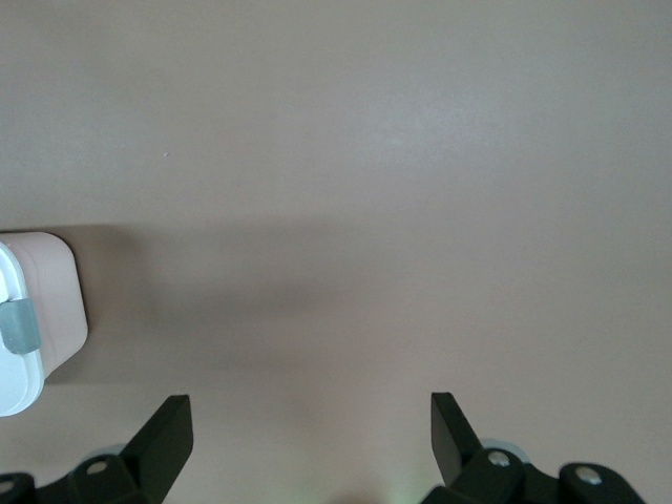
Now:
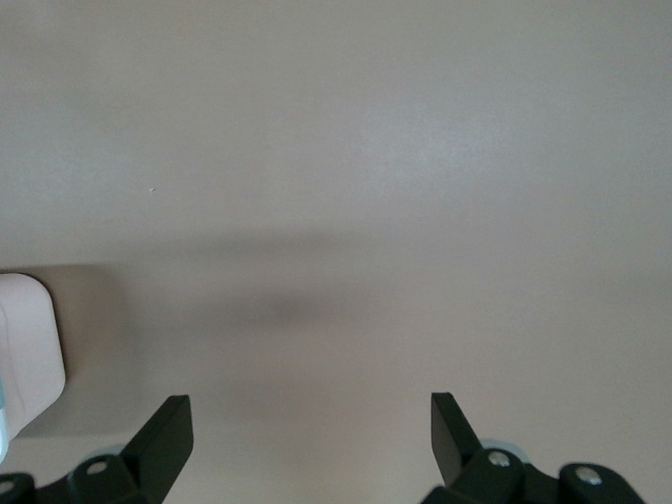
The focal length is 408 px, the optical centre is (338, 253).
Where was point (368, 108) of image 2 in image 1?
[368, 78]
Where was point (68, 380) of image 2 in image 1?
[91, 331]
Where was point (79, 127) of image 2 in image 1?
[98, 95]
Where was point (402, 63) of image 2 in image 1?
[401, 36]
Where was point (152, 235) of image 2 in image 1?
[167, 197]
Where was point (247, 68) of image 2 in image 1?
[255, 40]
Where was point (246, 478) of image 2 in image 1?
[253, 422]
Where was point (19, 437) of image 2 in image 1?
[46, 383]
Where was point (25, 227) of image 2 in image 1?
[49, 189]
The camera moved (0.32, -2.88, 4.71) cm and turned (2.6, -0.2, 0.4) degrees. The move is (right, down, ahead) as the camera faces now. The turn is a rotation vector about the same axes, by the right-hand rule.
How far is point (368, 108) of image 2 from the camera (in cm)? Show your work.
Same point in image 1: (368, 78)
Lens distortion: small
Without the rotation = (368, 78) rotated by (-2.6, 0.2, -0.4) degrees = (368, 99)
Shift in y = 99 - 108 = -9 px, too small to triangulate
Depth by eye ≈ 50.3 cm
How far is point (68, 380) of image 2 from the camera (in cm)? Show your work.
Same point in image 1: (91, 331)
Lens distortion: small
Without the rotation = (91, 331) rotated by (-2.6, 0.2, -0.4) degrees = (91, 352)
Shift in y = 352 - 380 = -28 px
Pixels from centre = 352 - 253 = 99 px
Depth = (focal length × move down - pixels from centre × move ahead) / shift = (408 × (-2.88) - 99 × 4.71) / (-28) = (-1175.04 - 466.29) / (-28) = -1641.33 / (-28) = 58.6 cm
